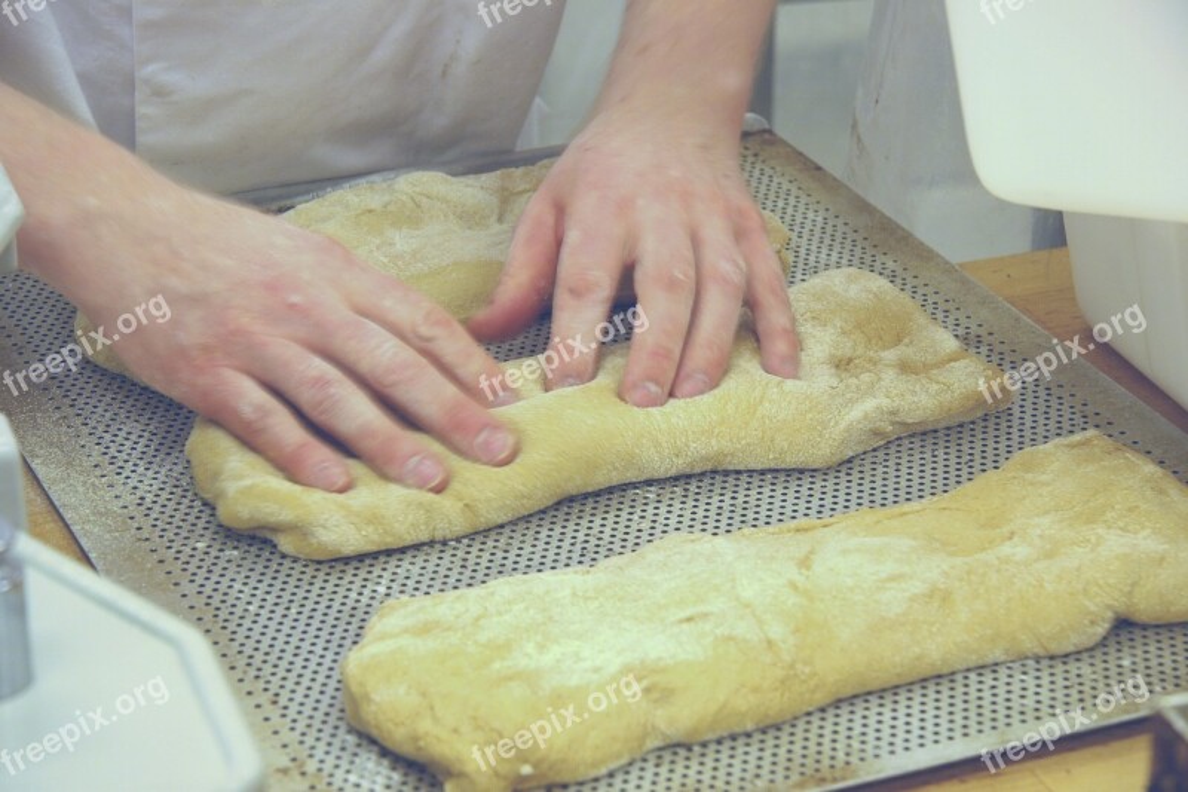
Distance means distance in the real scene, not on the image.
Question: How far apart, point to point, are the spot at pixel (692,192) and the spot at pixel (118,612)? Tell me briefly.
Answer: About 38.9 centimetres, straight-line.

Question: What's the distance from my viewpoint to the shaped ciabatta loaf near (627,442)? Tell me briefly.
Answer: Maybe 80.5 centimetres.

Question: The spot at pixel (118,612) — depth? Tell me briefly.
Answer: Approximately 55.8 centimetres.

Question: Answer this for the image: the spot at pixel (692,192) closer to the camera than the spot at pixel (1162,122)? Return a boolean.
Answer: False

